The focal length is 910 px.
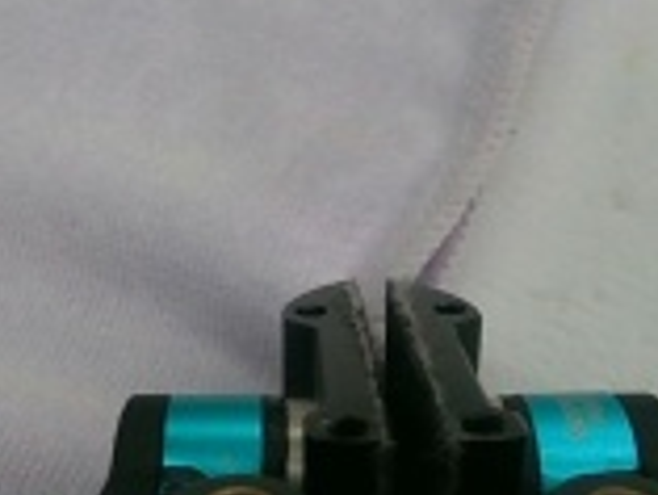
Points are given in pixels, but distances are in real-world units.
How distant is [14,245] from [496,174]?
7.2cm

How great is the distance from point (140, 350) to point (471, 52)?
0.247 feet

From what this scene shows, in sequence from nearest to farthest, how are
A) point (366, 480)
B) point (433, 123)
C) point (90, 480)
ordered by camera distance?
point (366, 480) → point (90, 480) → point (433, 123)

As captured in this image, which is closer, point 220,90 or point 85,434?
point 85,434

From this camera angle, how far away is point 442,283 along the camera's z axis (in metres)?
0.13

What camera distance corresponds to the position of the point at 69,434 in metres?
0.11

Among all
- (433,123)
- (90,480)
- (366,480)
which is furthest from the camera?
(433,123)

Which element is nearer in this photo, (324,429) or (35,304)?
(324,429)

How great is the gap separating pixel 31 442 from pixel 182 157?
0.05 m

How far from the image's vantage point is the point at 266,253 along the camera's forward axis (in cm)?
13.0

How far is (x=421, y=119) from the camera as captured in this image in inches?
5.75

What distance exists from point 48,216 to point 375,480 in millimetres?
79

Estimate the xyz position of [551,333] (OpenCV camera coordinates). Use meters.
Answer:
(0.029, 0.012, 0.123)

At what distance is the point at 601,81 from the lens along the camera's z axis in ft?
0.50

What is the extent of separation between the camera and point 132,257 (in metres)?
0.13

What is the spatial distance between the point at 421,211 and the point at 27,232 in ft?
0.19

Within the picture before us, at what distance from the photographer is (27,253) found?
13.0 cm

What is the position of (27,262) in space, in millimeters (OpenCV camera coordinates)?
(-44, 2, 130)

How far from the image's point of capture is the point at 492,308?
0.410ft

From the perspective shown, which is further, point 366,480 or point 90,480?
point 90,480

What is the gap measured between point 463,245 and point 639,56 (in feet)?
0.16

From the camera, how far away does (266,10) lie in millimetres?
162

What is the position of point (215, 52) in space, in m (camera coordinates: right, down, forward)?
(-0.019, -0.032, 0.156)
